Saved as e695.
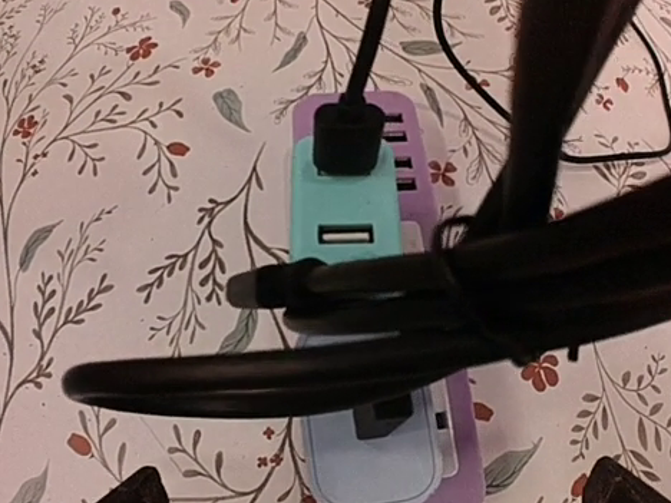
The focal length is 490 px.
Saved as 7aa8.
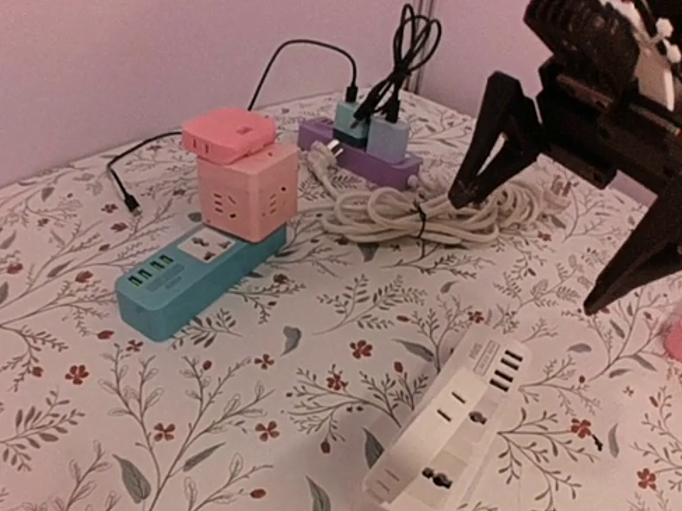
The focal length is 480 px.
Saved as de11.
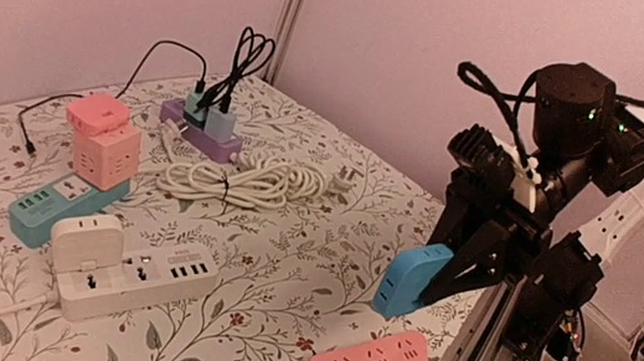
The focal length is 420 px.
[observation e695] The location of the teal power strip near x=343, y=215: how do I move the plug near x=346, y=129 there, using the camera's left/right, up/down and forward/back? 1 mm to the left, then 18 mm down, then 8 mm forward.
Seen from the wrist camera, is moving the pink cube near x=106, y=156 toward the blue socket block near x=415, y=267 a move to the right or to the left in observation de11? Right.
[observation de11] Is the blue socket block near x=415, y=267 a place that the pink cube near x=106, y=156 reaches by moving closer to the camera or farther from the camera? Closer.
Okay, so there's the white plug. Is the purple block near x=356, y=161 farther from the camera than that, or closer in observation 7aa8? Farther.
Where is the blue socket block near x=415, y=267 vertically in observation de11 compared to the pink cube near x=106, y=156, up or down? Down.
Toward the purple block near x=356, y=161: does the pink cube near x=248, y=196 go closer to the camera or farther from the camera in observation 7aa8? Farther.
